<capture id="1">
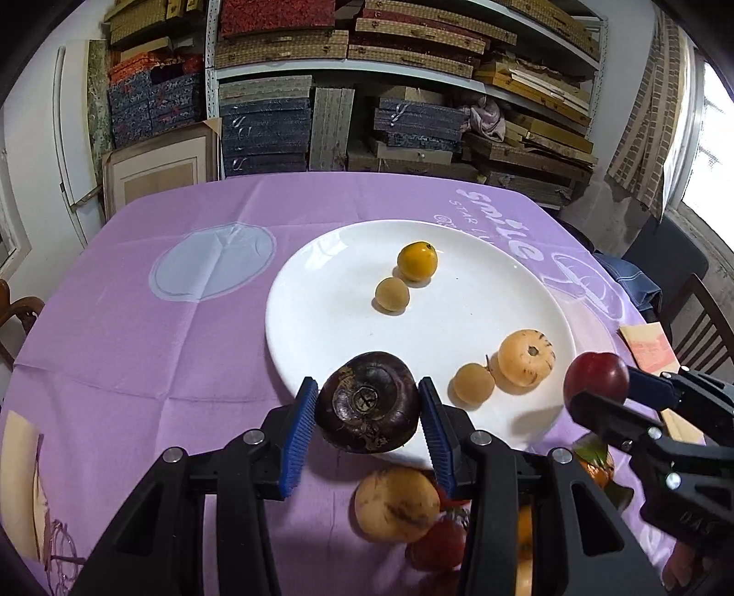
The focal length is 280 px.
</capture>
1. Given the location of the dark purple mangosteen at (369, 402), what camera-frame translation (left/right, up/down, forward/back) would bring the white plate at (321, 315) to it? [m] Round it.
0.04 metres right, 0.03 metres down, 0.12 metres back.
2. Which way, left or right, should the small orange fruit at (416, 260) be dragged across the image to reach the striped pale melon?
Right.
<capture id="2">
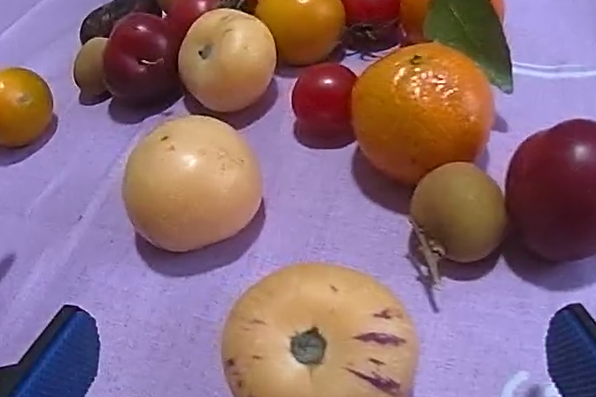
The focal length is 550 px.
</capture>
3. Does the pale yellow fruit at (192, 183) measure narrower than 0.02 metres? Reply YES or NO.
NO.
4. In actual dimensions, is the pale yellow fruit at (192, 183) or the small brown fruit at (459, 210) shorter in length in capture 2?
The small brown fruit.
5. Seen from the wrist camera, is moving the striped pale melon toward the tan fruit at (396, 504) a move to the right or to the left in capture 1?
Left.
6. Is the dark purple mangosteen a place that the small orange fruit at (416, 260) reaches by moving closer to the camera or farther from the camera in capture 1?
Closer.
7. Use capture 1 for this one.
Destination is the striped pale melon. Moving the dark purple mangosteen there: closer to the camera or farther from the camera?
Farther.
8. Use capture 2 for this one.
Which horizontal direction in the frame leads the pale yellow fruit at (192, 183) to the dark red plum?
Right.
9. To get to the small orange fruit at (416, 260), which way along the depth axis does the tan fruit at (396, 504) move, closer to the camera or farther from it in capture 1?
Farther.
